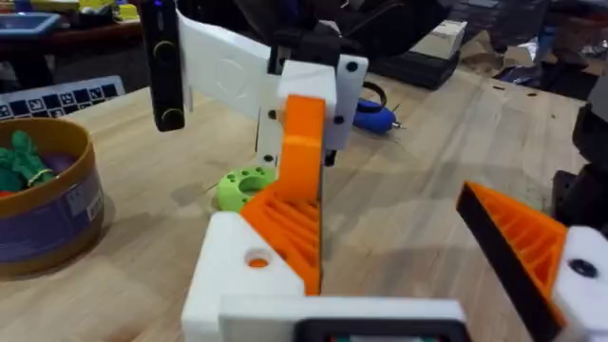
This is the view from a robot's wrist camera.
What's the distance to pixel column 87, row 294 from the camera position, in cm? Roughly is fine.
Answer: Around 31 centimeters.
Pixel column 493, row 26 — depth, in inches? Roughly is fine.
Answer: Around 43 inches.
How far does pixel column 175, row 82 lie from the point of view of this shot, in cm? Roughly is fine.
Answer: Around 30 centimeters.
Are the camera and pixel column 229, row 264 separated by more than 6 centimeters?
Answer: Yes.
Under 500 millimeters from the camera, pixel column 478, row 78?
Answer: No.
